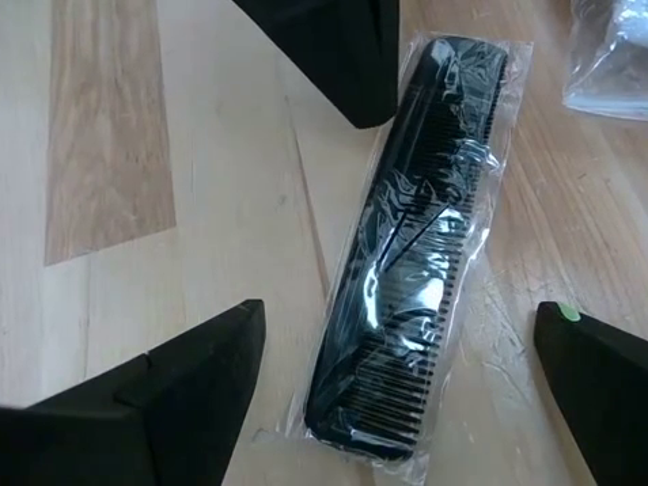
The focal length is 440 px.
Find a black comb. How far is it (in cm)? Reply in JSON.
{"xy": [370, 390], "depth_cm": 11.1}
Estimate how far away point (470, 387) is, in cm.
10.8
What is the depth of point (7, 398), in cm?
12.7
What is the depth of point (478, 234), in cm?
12.2
